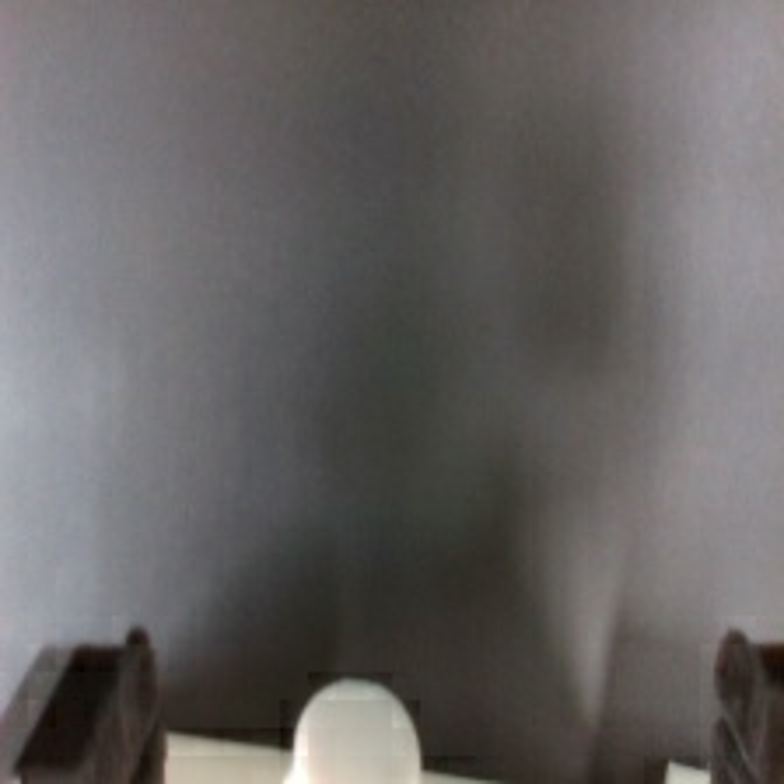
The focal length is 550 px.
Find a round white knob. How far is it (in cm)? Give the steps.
Location: (351, 729)
Endpoints: (299, 731), (414, 731)
Apparent span = 414 - 299 = 115 px
Actual span ≈ 1.9 cm
Distance = focal length * actual span / apparent span = 550 * 1.9 / 115 = 9.1 cm
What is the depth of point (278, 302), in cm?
10.6
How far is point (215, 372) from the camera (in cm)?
10.8
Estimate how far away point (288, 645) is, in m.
0.118
